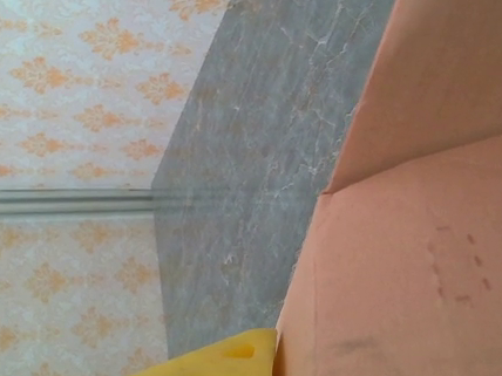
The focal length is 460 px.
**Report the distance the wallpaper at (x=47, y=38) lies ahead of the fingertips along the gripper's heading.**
It's 37.4 centimeters.

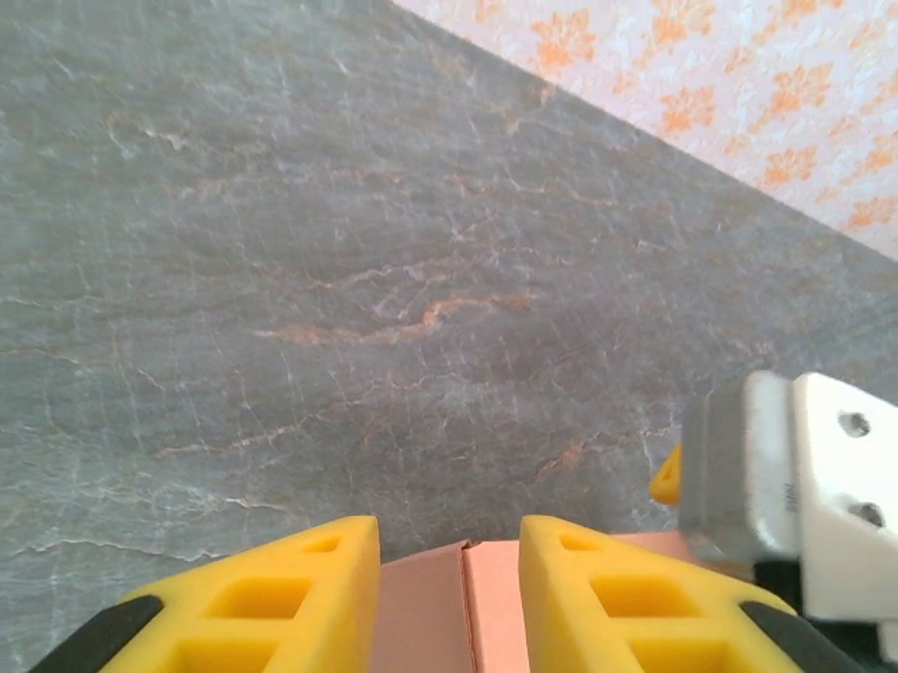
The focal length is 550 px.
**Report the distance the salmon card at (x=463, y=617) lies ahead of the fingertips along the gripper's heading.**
It's 3.2 centimeters.

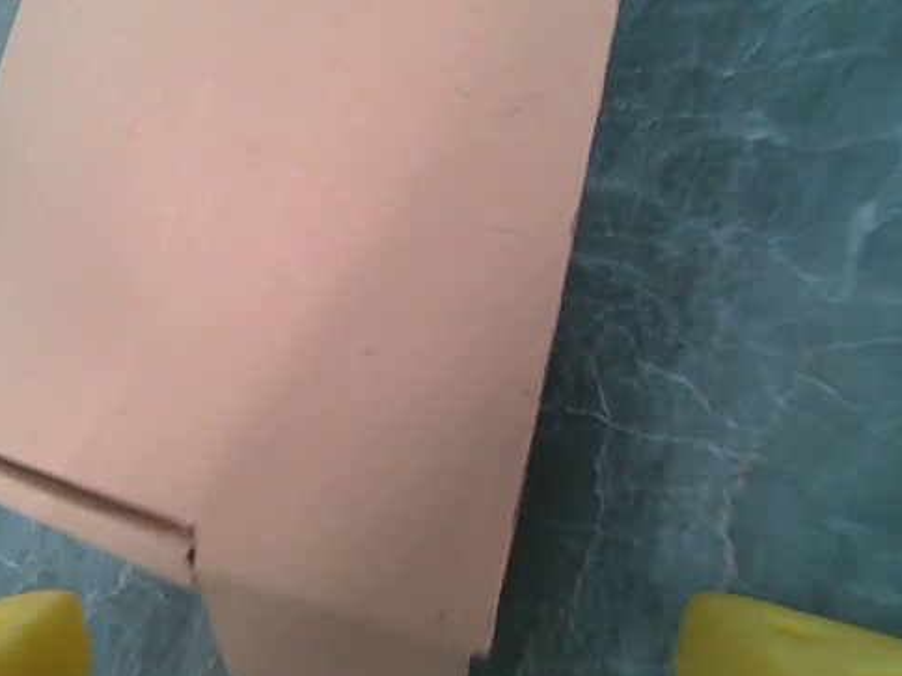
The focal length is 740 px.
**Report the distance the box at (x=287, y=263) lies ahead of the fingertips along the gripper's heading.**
It's 3.1 centimeters.

